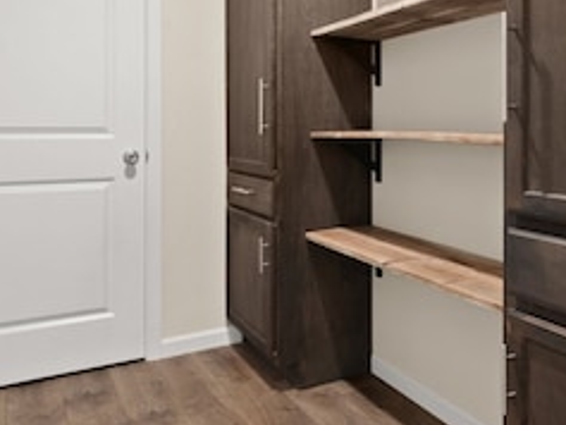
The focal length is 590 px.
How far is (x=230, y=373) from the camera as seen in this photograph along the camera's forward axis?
8.98 feet

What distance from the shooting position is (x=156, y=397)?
100 inches

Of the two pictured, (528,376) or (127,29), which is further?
(127,29)

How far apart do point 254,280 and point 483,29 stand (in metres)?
1.45

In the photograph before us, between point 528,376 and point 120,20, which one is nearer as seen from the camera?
point 528,376

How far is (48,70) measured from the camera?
258cm

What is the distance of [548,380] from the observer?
3.75ft

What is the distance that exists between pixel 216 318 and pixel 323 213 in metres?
0.89

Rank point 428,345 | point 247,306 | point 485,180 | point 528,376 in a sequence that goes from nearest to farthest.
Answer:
1. point 528,376
2. point 485,180
3. point 428,345
4. point 247,306

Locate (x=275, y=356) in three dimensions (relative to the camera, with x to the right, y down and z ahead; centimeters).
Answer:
(-1, 57, 250)

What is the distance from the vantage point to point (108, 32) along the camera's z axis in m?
2.65

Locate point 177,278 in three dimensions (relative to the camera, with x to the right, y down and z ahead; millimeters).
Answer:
(-479, 289, 2949)

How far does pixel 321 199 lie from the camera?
98.3 inches

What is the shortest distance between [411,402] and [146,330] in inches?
49.3

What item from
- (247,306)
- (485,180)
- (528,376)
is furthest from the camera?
(247,306)

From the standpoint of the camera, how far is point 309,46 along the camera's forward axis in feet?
7.82

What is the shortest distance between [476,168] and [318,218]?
2.52 ft

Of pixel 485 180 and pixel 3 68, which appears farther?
pixel 3 68

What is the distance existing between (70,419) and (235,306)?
83 centimetres

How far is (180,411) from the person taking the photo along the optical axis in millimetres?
2408

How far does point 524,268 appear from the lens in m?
1.17

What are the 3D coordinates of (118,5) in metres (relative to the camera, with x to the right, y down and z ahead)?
(-0.72, -0.95, 2.64)

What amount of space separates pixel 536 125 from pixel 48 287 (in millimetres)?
2235
